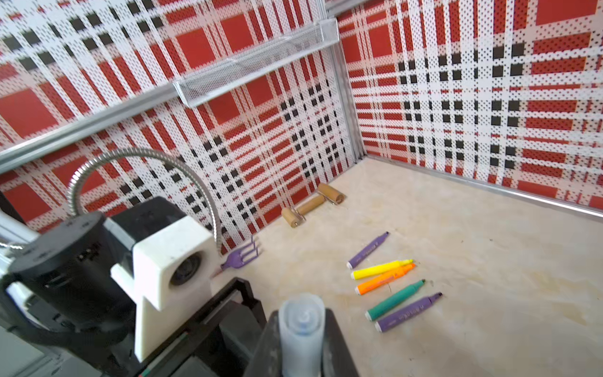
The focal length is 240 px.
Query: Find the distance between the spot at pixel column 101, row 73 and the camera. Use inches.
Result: approximately 20.2 in
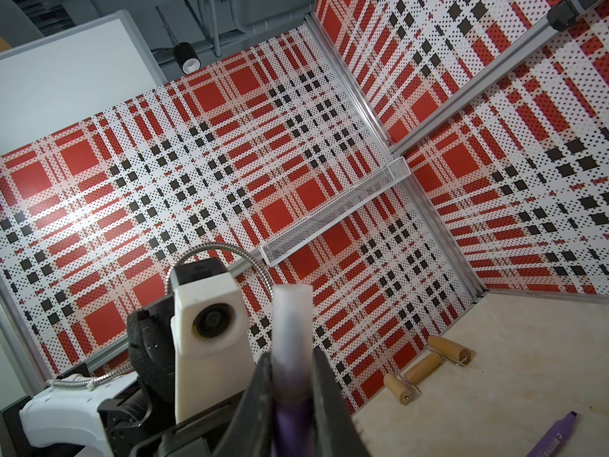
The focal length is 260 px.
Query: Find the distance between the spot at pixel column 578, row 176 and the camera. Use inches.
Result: approximately 18.8 in
